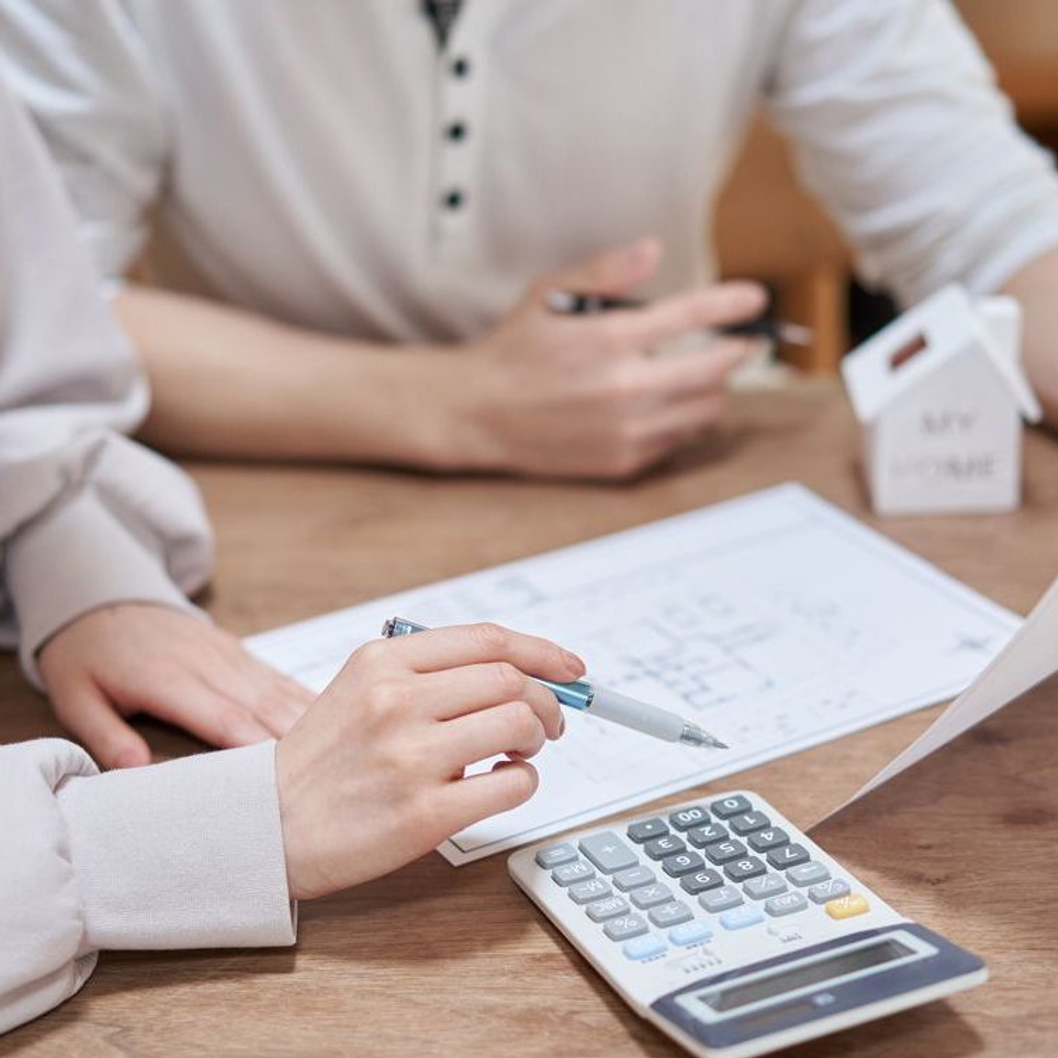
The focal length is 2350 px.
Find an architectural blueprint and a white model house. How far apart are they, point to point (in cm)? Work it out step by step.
Architectural blueprint: pixel (698, 642), depth: about 105.5 cm
White model house: pixel (943, 407), depth: about 117.6 cm
Offset across the image: about 17.2 cm
Depth offset = 117.6 - 105.5 = 12.1 cm
Straight-line distance = sqrt(offset across the image^2 + depth offset^2) = sqrt(17.2^2 + 12.1^2) = 21.0 cm
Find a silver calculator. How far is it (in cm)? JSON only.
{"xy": [736, 929], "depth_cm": 83.9}
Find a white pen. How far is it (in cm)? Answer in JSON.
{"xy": [604, 702], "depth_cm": 91.0}
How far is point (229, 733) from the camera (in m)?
0.974
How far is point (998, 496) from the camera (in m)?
1.184
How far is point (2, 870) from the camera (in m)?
0.841
